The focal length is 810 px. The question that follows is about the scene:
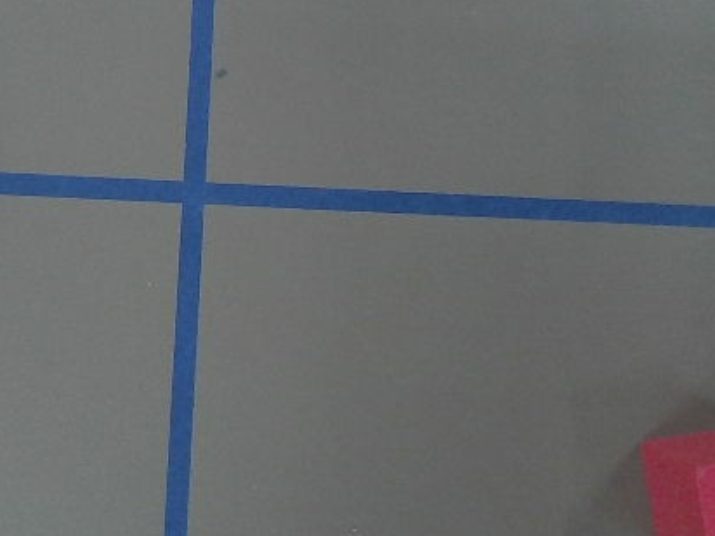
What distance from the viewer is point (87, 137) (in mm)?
354

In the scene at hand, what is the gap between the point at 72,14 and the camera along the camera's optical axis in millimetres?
353

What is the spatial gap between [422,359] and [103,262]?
150 millimetres

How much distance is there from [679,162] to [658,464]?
0.136 meters

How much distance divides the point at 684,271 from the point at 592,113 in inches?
3.29

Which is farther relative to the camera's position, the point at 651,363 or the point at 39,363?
the point at 651,363

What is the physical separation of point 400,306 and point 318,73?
11.2cm

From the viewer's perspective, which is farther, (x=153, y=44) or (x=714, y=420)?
(x=714, y=420)

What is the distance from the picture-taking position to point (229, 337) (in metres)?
0.361

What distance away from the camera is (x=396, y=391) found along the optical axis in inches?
14.51

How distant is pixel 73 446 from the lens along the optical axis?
1.164 ft

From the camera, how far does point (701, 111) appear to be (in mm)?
381

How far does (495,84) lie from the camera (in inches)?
14.64

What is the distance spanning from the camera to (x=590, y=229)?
1.235ft

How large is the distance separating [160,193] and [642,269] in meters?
0.222

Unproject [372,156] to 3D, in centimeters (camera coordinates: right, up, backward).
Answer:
(0.7, 5.1, -36.7)

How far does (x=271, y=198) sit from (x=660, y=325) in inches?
7.33

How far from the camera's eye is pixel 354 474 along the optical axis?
0.367m

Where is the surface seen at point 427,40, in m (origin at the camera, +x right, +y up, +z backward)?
(0.032, 0.105, -0.369)

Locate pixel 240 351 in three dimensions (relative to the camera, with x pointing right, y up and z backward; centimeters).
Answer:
(-5.3, -3.7, -36.2)
